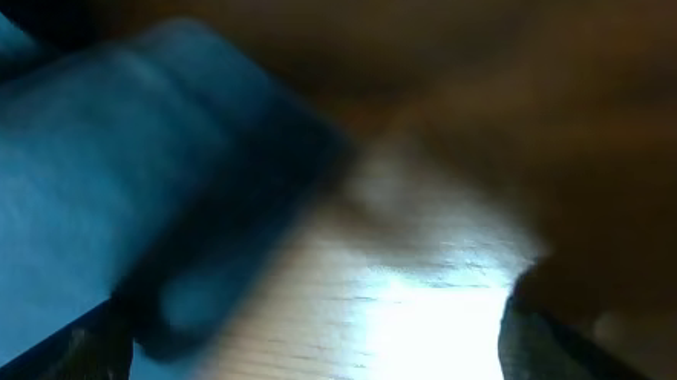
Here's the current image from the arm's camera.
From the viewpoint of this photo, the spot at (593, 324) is 9.2 cm away.
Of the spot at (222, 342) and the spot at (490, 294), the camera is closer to the spot at (490, 294).
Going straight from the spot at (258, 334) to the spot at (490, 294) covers 6.1 cm.
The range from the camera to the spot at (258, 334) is 13.0 cm.
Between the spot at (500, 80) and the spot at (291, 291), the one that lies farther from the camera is the spot at (291, 291).
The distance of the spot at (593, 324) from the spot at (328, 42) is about 7.3 cm.
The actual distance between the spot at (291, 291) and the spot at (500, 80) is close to 6.8 cm.
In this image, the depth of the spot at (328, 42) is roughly 10.3 cm.
